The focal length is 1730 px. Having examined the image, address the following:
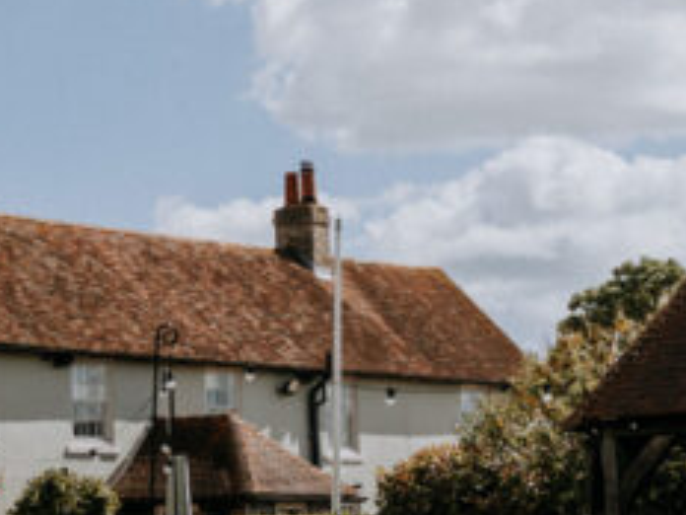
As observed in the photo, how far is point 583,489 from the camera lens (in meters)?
21.6

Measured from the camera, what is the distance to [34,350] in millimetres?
32849

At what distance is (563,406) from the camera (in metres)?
24.4

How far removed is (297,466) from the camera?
107 ft

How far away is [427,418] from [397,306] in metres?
3.48

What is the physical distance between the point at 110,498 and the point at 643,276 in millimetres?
26742

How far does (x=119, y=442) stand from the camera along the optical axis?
3429 centimetres

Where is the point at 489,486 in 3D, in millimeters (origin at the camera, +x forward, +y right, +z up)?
(22495, 1880, -2970)

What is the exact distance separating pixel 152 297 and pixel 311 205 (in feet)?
23.5

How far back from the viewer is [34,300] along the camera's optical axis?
3430cm

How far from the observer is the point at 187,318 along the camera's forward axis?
3670 centimetres

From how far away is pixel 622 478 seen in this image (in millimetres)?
19907

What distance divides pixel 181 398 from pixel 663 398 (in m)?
17.7

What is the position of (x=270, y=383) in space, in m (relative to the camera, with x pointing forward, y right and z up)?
(37.18, -1.57, -2.71)

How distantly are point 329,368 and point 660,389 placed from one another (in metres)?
19.4

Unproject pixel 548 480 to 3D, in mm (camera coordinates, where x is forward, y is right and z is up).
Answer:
(22185, 2597, -2846)

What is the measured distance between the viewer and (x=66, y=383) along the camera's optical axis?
3371 centimetres
